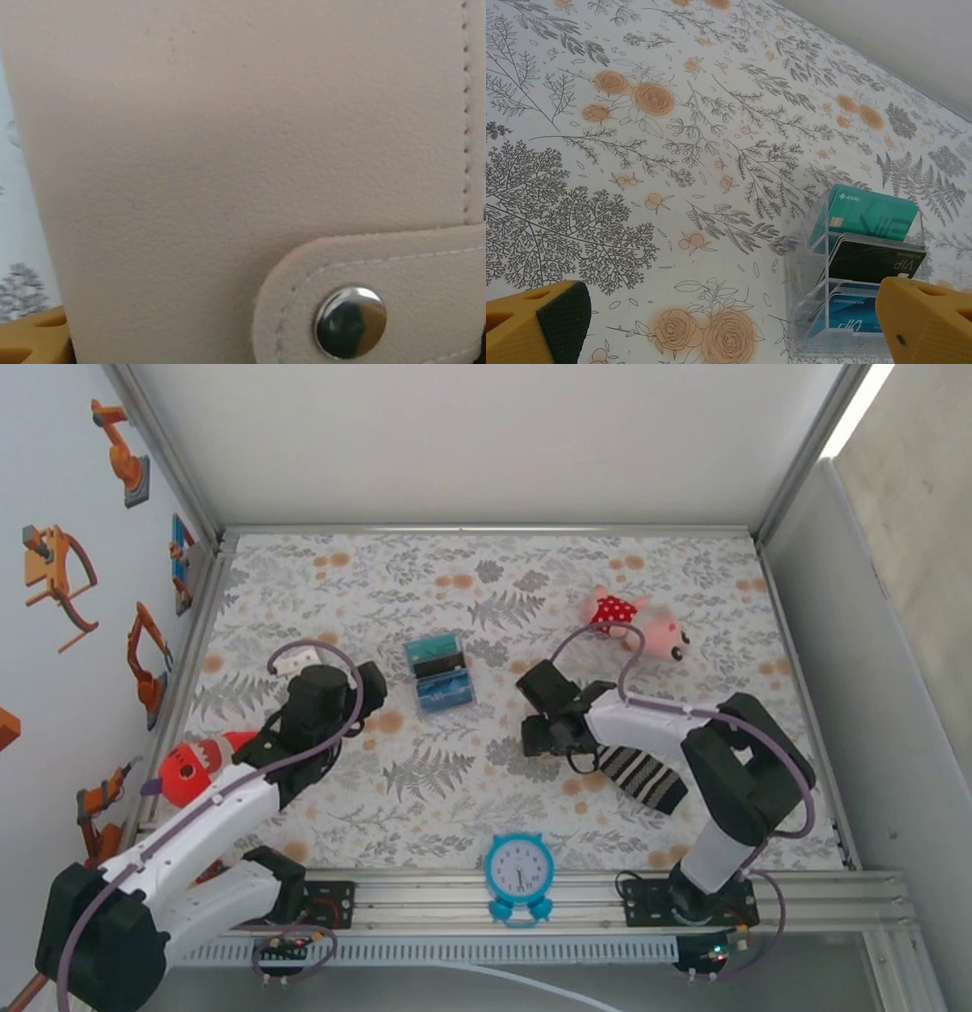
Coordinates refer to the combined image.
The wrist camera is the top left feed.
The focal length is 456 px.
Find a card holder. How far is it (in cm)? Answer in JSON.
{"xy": [244, 133], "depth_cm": 5.8}
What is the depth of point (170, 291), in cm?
6.0
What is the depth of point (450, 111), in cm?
6.2
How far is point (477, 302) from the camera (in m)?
0.07
